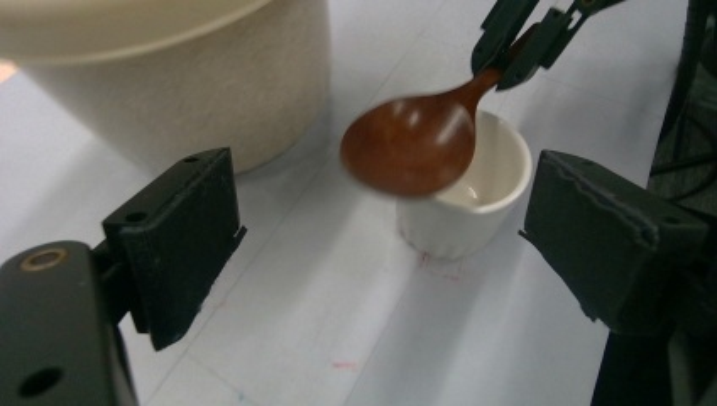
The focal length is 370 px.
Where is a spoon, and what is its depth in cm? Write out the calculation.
Location: (410, 141)
Edge pixels: (416, 97), (446, 187)
Apparent size = √((446 - 416)² + (187 - 97)²) = 95 px
Physical size ≈ 4.1 cm
Distance from the camera = focal length × physical size / apparent size = 370 × 4.1 / 95 = 16.0 cm
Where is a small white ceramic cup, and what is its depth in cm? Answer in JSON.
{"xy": [448, 224], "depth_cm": 18.3}
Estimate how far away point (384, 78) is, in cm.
30.2
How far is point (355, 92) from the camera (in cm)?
29.6
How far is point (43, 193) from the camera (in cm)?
26.3
